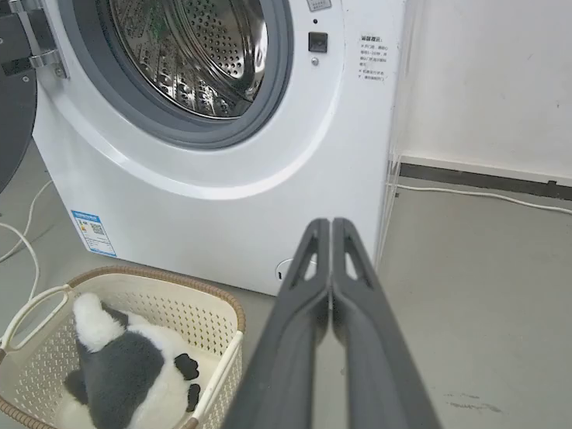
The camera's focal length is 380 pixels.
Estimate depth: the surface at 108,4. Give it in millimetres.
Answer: 581 millimetres
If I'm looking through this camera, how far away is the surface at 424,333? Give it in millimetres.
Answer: 669 millimetres
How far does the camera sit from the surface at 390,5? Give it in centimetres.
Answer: 36.8 centimetres
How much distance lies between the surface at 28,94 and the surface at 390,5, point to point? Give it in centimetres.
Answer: 51.4 centimetres
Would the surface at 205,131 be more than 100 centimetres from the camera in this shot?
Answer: No
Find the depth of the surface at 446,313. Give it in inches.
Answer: 27.6 inches
